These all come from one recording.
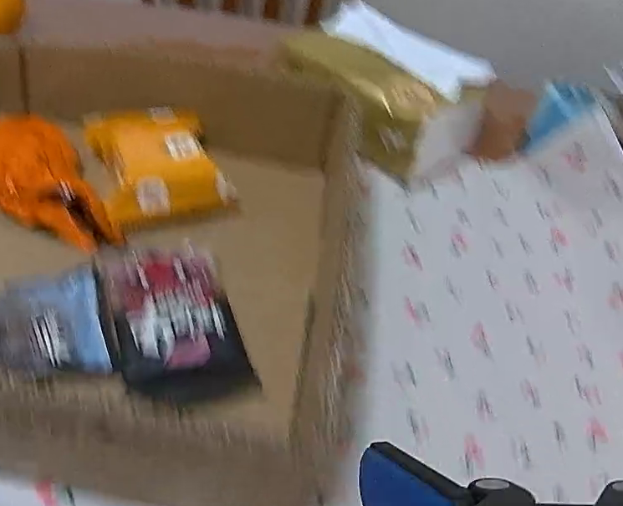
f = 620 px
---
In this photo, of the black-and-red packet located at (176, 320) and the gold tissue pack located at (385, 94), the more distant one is the gold tissue pack.
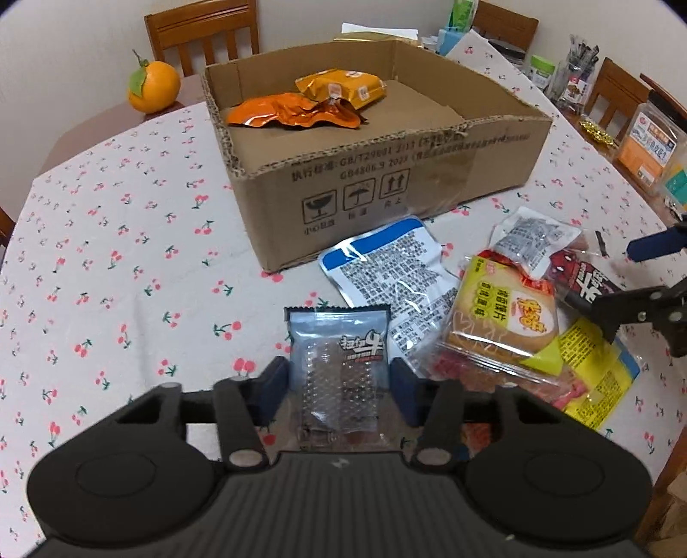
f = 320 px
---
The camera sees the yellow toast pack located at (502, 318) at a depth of 13 cm.
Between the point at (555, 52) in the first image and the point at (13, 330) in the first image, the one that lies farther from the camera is the point at (555, 52) in the first image.
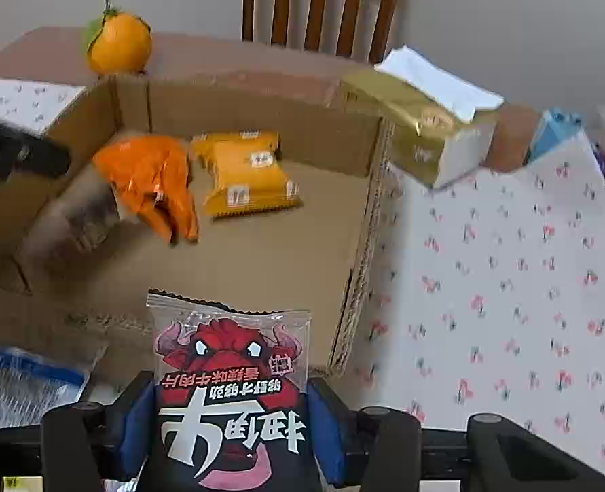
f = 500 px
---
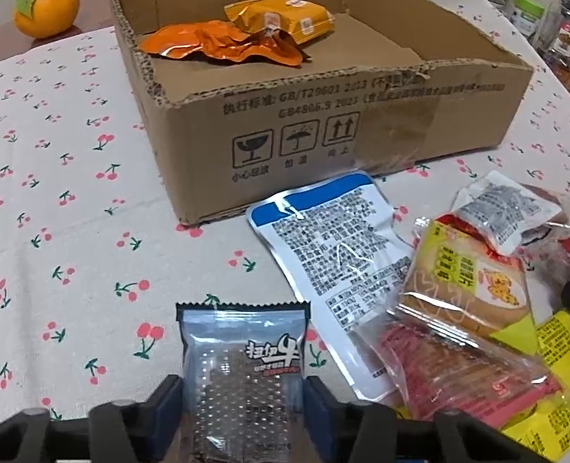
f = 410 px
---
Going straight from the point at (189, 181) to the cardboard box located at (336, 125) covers 8 cm.
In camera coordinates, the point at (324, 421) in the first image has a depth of 19 cm.
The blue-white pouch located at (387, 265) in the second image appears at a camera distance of 19 cm.
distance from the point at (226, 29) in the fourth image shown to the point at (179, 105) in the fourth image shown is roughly 18 cm
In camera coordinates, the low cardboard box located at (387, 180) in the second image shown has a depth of 17 cm.
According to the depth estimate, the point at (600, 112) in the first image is 39 cm from the camera.
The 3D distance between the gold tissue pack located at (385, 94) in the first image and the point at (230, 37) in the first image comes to 22 cm.
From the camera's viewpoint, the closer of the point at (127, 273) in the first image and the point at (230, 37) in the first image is the point at (127, 273) in the first image.
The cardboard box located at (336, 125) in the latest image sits 20 cm from the camera.
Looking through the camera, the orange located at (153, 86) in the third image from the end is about 31 cm away.
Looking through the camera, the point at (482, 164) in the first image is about 47 cm away.
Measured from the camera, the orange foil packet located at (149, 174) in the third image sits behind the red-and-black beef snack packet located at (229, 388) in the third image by 25 cm.
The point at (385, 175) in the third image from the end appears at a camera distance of 17 cm.
